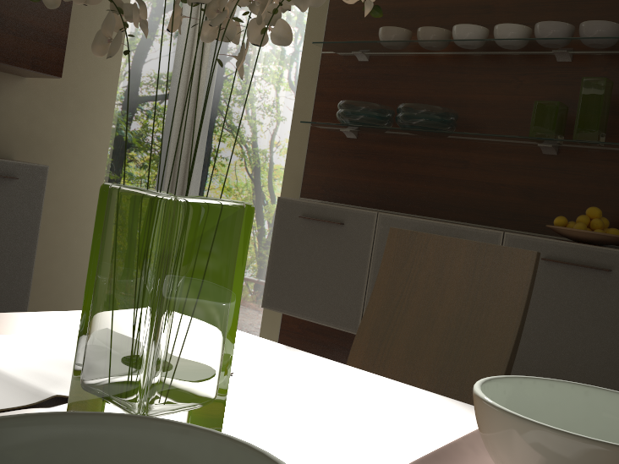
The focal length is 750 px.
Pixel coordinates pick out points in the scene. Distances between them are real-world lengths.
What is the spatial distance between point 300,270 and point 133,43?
1926 mm

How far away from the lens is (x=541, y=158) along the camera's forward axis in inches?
129

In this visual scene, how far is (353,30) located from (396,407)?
3.21 metres

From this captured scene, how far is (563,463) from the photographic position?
1.99 ft

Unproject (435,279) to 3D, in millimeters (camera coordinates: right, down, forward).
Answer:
(270, 101, 1611)

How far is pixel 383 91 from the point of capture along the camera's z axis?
3.82 m

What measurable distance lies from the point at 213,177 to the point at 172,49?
0.87 metres

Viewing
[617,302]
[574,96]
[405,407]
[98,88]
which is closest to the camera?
[405,407]

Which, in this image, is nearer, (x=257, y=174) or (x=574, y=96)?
(x=574, y=96)

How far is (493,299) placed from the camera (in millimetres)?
1520

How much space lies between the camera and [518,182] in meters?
3.33

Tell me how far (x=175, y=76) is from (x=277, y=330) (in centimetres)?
182

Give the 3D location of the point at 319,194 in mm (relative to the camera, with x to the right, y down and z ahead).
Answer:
(53, -201, 4042)

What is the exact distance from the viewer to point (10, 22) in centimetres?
349

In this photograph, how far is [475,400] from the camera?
2.29 feet

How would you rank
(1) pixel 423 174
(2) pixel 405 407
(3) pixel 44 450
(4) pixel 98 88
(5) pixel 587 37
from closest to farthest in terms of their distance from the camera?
1. (3) pixel 44 450
2. (2) pixel 405 407
3. (5) pixel 587 37
4. (1) pixel 423 174
5. (4) pixel 98 88

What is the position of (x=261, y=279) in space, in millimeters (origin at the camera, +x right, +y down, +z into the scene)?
(-284, 281, 4482)

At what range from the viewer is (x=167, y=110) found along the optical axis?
484 centimetres

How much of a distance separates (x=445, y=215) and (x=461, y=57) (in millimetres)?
759

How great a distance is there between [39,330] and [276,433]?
507mm

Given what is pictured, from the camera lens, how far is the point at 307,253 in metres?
3.63

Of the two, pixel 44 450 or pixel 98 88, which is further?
pixel 98 88

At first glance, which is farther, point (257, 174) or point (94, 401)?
point (257, 174)
